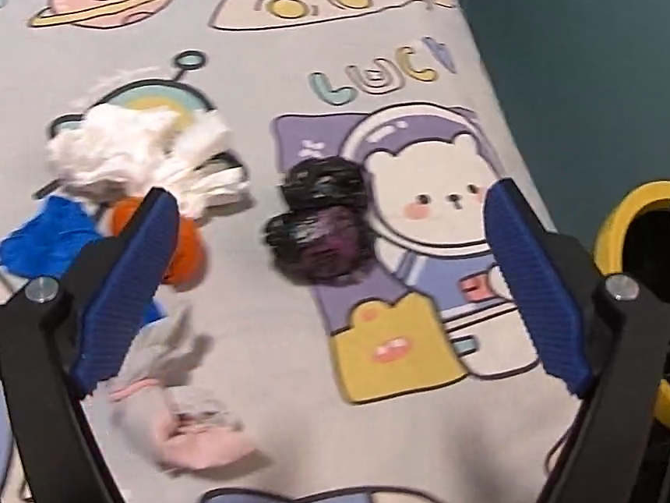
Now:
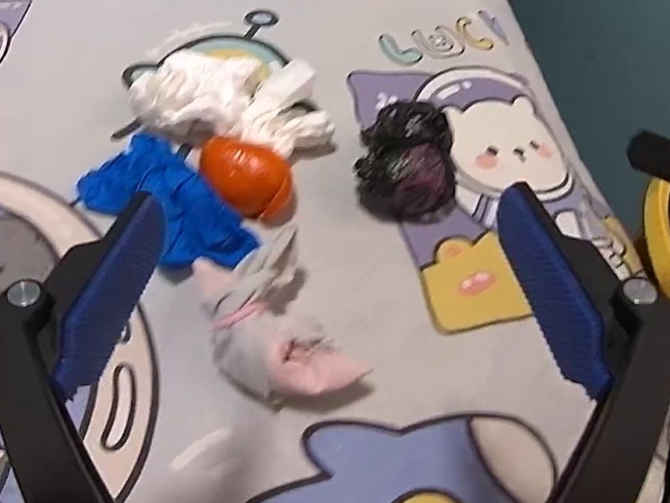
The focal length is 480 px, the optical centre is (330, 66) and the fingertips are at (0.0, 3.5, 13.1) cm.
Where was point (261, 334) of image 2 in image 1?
[146, 411]
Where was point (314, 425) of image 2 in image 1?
[211, 492]
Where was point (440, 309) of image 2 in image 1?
[349, 379]
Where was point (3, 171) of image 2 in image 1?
out of view
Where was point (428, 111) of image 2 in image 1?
[340, 170]
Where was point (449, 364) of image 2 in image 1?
[354, 436]
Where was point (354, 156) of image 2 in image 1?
[271, 212]
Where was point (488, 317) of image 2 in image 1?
[400, 386]
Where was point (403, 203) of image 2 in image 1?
[312, 268]
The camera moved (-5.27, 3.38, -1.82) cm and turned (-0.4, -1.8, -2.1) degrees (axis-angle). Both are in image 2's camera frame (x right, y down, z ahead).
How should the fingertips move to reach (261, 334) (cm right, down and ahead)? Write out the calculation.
Match in image 1: (146, 411)
Lens distortion: too large to triangulate
Estimated depth ≈ 18.3 cm
Right of the camera ≈ -3.0 cm
Down from the camera ≈ 11.6 cm
Offset = (right, down, depth) - fingertips = (-3.0, 11.6, 18.3) - (0.0, 3.5, 13.1) = (-3.0, 8.1, 5.2) cm
Is that point where the fingertips would close? no
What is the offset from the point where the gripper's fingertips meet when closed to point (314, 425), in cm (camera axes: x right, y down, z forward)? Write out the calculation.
Match in image 1: (211, 492)
Lens distortion: too large to triangulate
Estimated depth ≈ 17.9 cm
Right of the camera ≈ -0.8 cm
Down from the camera ≈ 16.8 cm
Offset = (right, down, depth) - fingertips = (-0.8, 16.8, 17.9) - (0.0, 3.5, 13.1) = (-0.8, 13.3, 4.8) cm
Is that point where the fingertips would close? no
